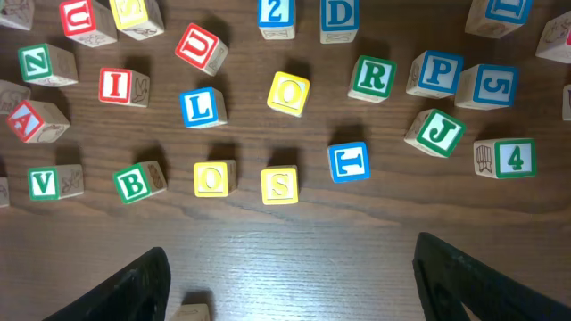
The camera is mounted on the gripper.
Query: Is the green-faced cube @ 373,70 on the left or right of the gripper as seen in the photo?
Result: right
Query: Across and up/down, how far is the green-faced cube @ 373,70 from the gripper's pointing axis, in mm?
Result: right: 72 mm / up: 39 mm
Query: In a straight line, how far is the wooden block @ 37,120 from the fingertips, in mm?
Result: 289 mm
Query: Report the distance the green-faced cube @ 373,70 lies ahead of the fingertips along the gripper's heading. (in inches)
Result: 6.7 in
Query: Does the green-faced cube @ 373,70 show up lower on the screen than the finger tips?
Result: no
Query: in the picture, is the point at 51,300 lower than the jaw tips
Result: yes
